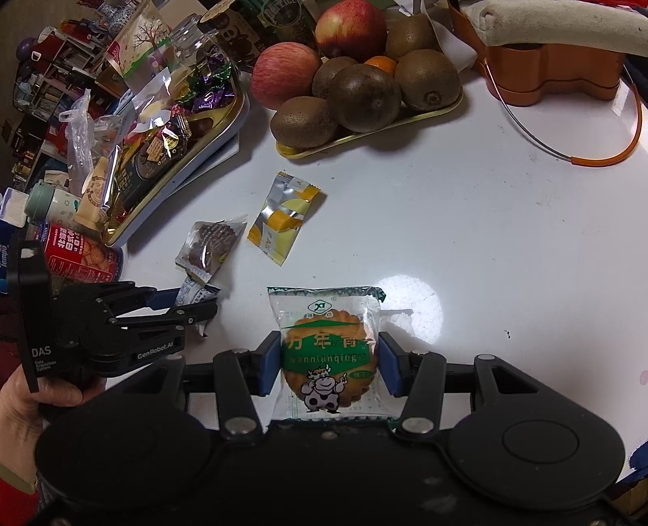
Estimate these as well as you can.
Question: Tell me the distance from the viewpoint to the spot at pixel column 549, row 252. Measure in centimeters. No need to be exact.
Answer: Approximately 17 centimeters.

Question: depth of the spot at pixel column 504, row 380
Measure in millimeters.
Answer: Depth: 74 millimeters.

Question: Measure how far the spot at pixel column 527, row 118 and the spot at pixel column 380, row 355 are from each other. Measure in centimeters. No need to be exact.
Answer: Straight line: 23 centimeters.

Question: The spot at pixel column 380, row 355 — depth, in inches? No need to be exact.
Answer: 5 inches from the camera.

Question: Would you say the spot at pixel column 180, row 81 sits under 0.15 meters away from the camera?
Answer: no

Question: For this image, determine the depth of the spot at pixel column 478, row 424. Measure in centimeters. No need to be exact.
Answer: Around 5 centimeters.

